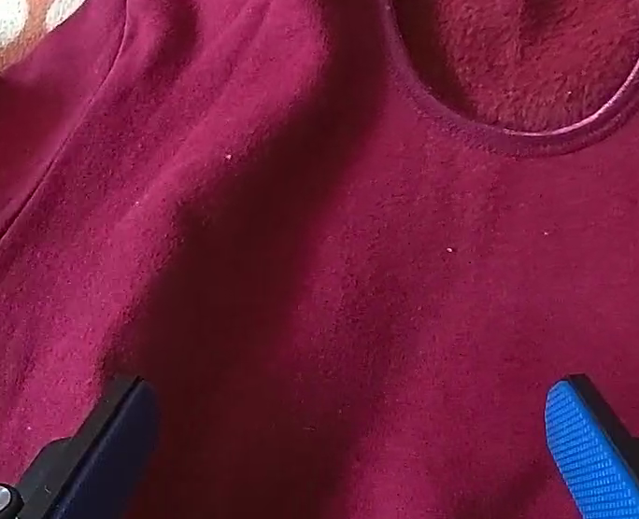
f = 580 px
### Given point 70,175 and point 182,442, return the one farther from the camera. Use a full sentence.
Comparing how far point 70,175 and point 182,442 are from the camera, the farther is point 70,175.

### Quick one: depth of point 265,464? Use a full sentence.
The image puts point 265,464 at a depth of 13.9 cm.

### Looking at this photo, what's the depth of point 37,201? Use a full sentence.
Along the camera's viewing axis, point 37,201 is 16.9 cm out.

### Can you tell how far point 94,279 is from the camera? Use a full sentence.
Along the camera's viewing axis, point 94,279 is 15.0 cm out.

### Please tell me the depth of point 274,179 as seen from the camera. Use a full sentence.
Point 274,179 appears at a camera distance of 16.1 cm.

### Looking at this photo, what's the depth of point 629,234? Use a full sentence.
Point 629,234 is at a depth of 14.9 cm.

### How far are point 274,179 and point 94,279 from each other? Use a full sentence.
As the crow flies, point 274,179 to point 94,279 is 5.8 cm.

